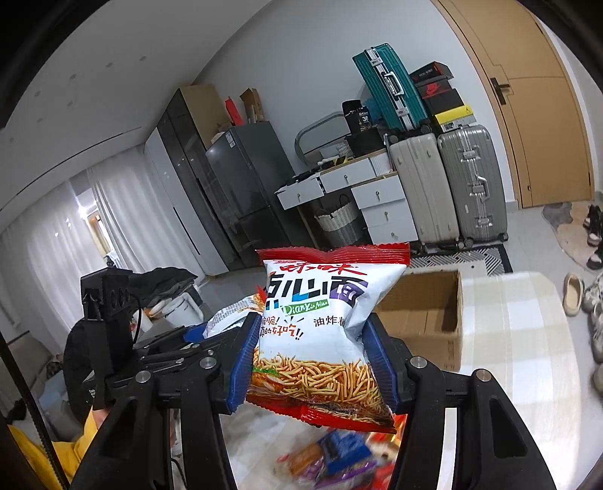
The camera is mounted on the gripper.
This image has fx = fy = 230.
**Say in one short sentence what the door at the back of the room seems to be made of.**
The door seems to be made of wood.

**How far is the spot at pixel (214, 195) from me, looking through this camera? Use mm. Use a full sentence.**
In this image, the depth of the spot at pixel (214, 195) is roughly 2703 mm.

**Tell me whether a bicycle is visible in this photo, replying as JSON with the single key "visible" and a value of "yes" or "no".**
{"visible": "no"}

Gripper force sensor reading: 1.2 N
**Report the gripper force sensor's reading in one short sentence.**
The gripper force sensor reads 1.2 N.

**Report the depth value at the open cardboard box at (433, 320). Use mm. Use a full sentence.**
The open cardboard box at (433, 320) appears at a camera distance of 471 mm.

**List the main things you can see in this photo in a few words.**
Snack bag, gripper, cardboard box, suitcases, fridge, desk, door, shoes

